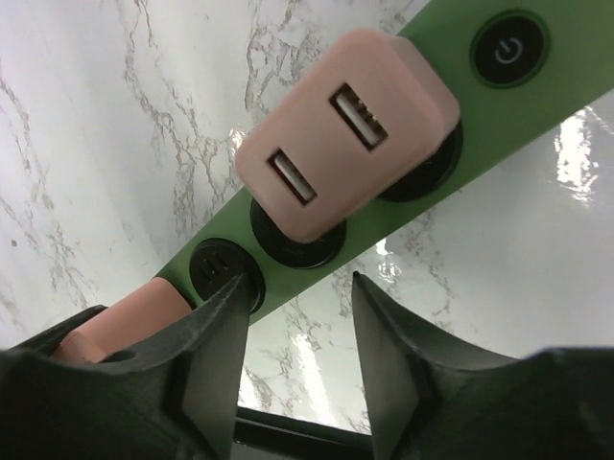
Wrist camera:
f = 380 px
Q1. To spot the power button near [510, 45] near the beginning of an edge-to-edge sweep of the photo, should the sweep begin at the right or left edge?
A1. right

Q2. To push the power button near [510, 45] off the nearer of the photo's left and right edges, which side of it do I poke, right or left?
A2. left

